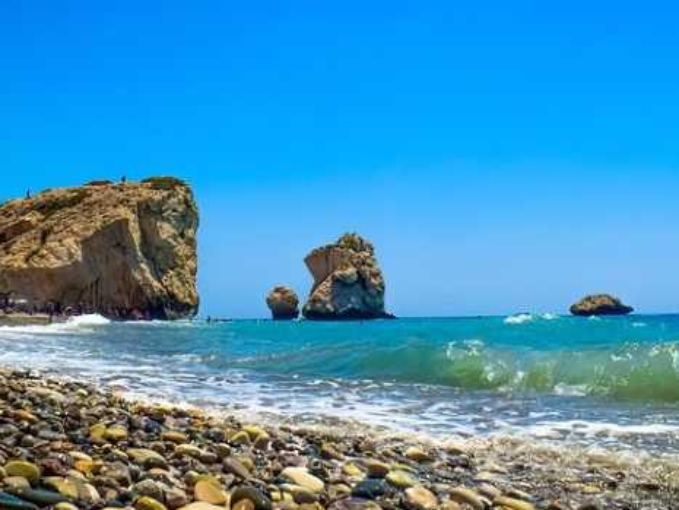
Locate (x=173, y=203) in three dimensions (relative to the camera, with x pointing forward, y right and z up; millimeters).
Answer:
(73741, -15758, 4824)

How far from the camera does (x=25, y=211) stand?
74.4m

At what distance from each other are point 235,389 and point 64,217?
6160 centimetres

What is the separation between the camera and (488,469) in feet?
22.0

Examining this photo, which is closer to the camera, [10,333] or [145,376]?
[145,376]

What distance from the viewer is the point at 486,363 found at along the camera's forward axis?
15072mm

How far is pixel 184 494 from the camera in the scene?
4746 mm

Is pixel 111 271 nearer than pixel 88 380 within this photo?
No

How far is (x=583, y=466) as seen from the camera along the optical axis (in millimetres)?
6904

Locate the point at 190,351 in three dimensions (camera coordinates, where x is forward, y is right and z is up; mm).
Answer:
(21850, -4166, -2689)

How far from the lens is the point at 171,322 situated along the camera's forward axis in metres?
63.6

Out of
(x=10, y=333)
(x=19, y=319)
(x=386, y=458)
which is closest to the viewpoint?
(x=386, y=458)

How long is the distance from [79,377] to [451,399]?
5.90 m

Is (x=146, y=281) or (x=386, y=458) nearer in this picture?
(x=386, y=458)

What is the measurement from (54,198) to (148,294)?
15.4 m

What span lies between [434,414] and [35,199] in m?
73.4

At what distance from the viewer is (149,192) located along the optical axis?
70.7m

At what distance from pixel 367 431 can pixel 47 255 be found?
59.1 m

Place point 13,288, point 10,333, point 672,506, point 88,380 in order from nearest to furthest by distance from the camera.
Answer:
point 672,506, point 88,380, point 10,333, point 13,288

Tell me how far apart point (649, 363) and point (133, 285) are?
58.6m

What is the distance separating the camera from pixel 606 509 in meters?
5.42

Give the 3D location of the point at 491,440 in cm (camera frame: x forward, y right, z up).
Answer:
(812, 153, -188)

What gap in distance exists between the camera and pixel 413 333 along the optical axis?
36.5 meters
